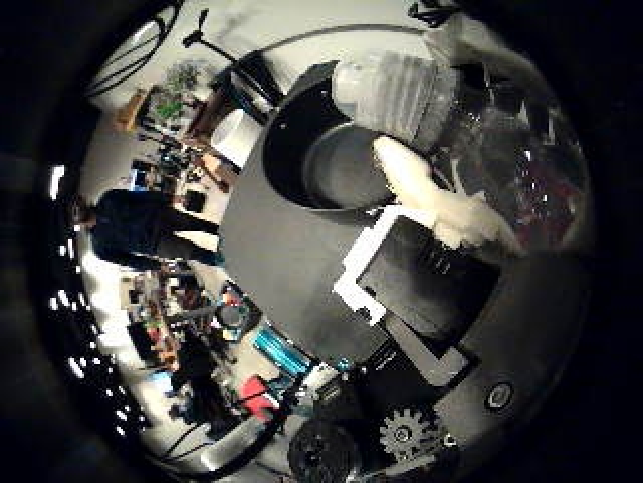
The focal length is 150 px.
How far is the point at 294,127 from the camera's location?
270mm

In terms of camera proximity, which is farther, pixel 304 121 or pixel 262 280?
pixel 262 280

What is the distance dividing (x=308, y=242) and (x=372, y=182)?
0.615ft

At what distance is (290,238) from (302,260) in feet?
0.206

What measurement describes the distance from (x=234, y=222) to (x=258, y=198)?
0.418 feet

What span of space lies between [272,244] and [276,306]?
0.162 m

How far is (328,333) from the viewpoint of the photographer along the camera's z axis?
1.026 feet

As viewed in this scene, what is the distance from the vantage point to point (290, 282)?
14.21 inches

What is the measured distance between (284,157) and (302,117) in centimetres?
9.3

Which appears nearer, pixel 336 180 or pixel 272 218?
pixel 336 180

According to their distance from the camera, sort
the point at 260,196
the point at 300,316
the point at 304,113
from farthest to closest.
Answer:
the point at 260,196, the point at 300,316, the point at 304,113

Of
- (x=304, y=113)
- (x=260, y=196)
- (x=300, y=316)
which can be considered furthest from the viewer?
(x=260, y=196)

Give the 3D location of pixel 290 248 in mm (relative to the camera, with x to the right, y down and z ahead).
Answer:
(-74, 26, 370)

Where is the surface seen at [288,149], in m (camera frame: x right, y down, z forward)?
(-0.066, -0.178, 0.286)

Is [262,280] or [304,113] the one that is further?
[262,280]

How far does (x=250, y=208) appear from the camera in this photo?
1.451ft

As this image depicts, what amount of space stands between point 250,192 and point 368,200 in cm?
36.4

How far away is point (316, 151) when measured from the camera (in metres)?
0.321

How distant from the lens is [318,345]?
1.041ft

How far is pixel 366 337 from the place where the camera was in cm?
28.1

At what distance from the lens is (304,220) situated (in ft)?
1.183

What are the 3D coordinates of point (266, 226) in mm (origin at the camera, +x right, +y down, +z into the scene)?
(-149, -31, 408)

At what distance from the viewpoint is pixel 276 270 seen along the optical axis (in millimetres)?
381
